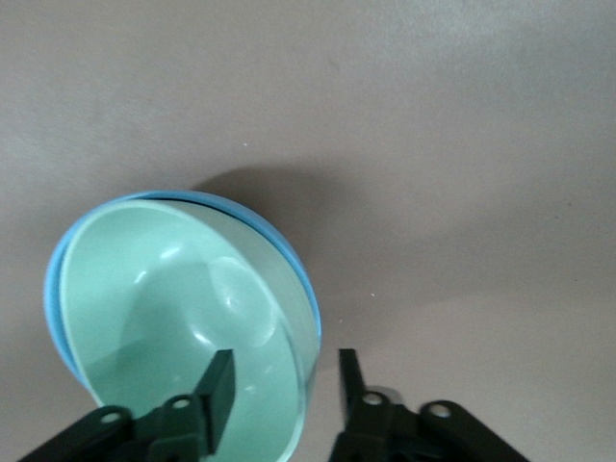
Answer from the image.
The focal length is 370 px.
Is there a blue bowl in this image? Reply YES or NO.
YES
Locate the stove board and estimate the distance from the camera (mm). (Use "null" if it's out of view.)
null
